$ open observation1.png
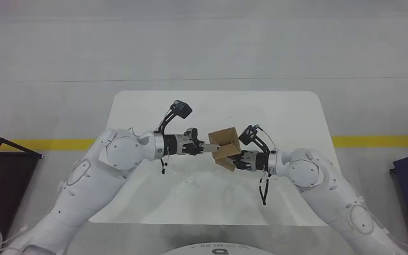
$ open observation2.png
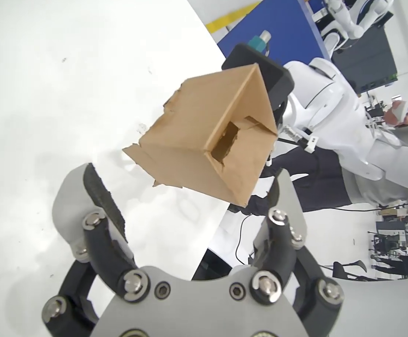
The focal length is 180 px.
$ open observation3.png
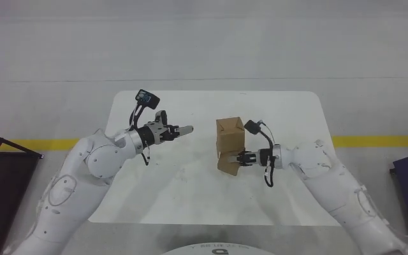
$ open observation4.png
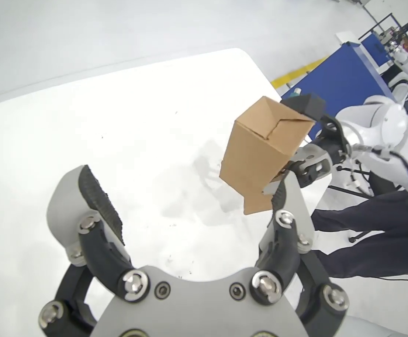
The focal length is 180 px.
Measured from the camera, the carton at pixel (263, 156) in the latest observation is 0.22 meters away.
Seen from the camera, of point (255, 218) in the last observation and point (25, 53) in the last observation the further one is point (25, 53) in the last observation.
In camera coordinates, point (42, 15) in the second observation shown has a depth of 0.26 meters.
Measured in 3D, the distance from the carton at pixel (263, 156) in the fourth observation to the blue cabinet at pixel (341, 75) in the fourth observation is 1.31 meters.
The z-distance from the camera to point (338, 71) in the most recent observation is 1.09 meters.
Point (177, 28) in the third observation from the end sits 0.45 meters from the camera.
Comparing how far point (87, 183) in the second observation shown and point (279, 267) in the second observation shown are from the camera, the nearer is point (279, 267) in the second observation shown.
